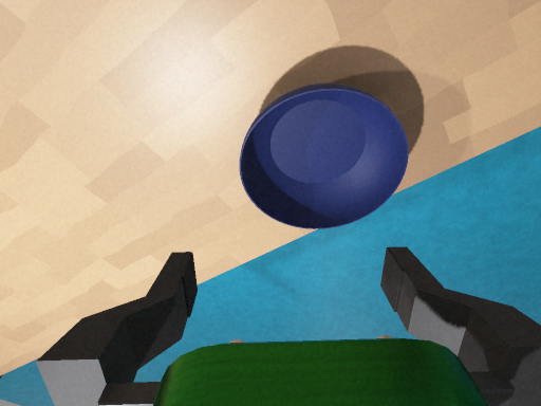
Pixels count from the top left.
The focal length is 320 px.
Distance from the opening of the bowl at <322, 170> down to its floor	1.9 inches
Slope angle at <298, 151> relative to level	0°
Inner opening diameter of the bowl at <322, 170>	6.5 inches
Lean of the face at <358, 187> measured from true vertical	41°
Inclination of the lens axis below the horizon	49°
